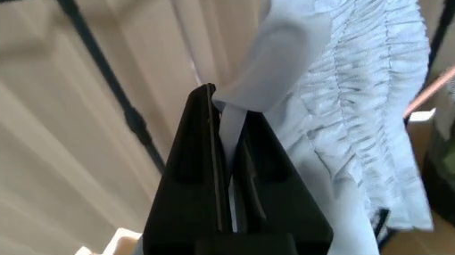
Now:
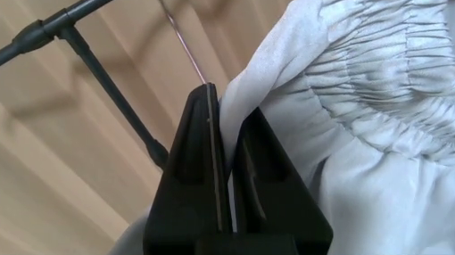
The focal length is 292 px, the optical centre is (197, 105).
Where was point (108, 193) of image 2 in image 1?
[72, 144]
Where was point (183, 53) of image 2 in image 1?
[171, 21]
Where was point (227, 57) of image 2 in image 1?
[213, 31]
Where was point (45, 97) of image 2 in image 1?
[14, 42]
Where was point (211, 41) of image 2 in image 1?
[201, 12]
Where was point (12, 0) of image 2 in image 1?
out of view
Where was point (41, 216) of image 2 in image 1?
out of view
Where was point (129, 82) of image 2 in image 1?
[109, 39]
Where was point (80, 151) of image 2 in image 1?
[48, 101]
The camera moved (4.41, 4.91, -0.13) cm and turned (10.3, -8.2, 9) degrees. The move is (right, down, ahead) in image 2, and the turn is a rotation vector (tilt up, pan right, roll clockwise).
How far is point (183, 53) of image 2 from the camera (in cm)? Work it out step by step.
Match in image 1: (171, 21)
Lens distortion: small
With the camera's turn undone = (171, 21) rotated by (-10.3, 8.2, -9) degrees = (205, 77)
Shift in y = 77 − 53 = 24 px
Pixels from centre = 77 − 105 = -28 px
Depth = (focal length × move down − pixels from centre × move ahead) / shift = (292 × 4.91 − (-28) × (-0.13)) / 24 = (1433.72 − 3.64) / 24 = 1430.08 / 24 = 59.6 cm
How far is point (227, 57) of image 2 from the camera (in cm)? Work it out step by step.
Match in image 1: (213, 31)
Lens distortion: small
With the camera's turn undone = (213, 31) rotated by (-10.3, 8.2, -9) degrees = (247, 79)
Shift in y = 79 − 57 = 22 px
Pixels from centre = 79 − 105 = -26 px
Depth = (focal length × move down − pixels from centre × move ahead) / shift = (292 × 4.91 − (-26) × (-0.13)) / 22 = (1433.72 − 3.38) / 22 = 1430.34 / 22 = 65.0 cm
